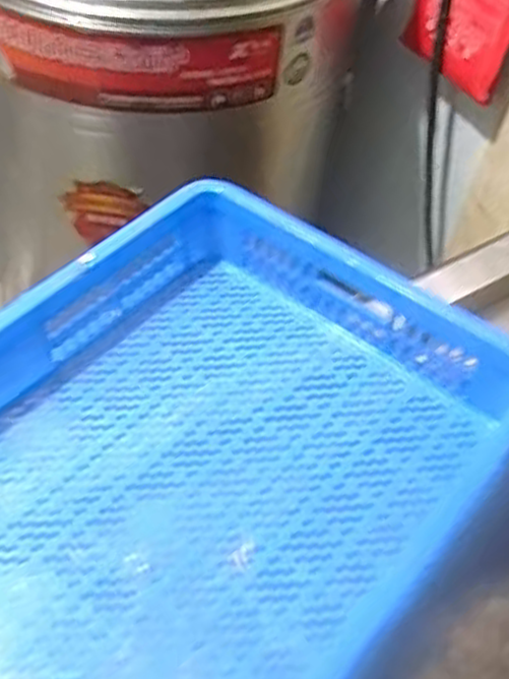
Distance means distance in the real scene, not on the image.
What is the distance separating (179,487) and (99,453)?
8.2 cm

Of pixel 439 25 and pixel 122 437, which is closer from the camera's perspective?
pixel 122 437

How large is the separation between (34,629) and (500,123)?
0.996m

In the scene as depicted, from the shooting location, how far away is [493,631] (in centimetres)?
84.5

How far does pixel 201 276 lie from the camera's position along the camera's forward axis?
892 millimetres

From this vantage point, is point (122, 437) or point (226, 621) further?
point (122, 437)

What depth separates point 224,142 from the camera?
131.9 centimetres

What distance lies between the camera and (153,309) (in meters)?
0.867

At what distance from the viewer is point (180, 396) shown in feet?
2.568

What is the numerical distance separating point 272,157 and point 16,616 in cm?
94.2

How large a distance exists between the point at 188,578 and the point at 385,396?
0.860ft

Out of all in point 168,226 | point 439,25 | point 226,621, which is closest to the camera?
point 226,621

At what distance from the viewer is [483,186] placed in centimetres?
129.7

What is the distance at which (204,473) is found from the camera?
726 millimetres

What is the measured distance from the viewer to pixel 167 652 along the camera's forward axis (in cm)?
61.8

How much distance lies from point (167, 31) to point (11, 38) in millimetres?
208

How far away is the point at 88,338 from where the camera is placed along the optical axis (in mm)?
816

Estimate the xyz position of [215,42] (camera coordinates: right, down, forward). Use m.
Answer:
(-0.049, -0.376, 0.983)

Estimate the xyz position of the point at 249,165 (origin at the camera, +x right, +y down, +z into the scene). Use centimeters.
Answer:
(-0.9, -30.5, 137.5)

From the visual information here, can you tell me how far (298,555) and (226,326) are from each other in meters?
0.261

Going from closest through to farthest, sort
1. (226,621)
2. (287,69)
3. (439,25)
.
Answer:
(226,621)
(287,69)
(439,25)

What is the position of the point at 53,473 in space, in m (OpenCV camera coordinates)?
(-0.180, 0.119, 0.713)

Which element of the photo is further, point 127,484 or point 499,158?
point 499,158
